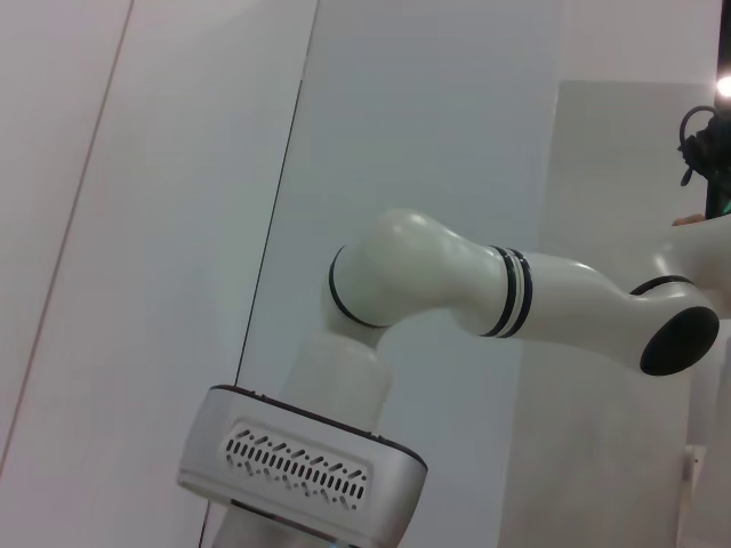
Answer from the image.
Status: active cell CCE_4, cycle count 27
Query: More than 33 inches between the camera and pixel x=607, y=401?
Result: yes
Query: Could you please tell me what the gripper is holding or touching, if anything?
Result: No gripper fingers or held object can be clearly seen in this view.
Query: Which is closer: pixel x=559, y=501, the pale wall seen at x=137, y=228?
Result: the pale wall seen at x=137, y=228
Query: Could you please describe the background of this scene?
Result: The background is a plain, pale panelled wall with thin seams.
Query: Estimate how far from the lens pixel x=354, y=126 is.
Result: ~40.9 inches
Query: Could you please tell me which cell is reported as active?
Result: The active cell is CCE_4.
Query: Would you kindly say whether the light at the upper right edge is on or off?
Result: It is on.
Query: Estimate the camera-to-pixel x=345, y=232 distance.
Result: ~39.4 inches
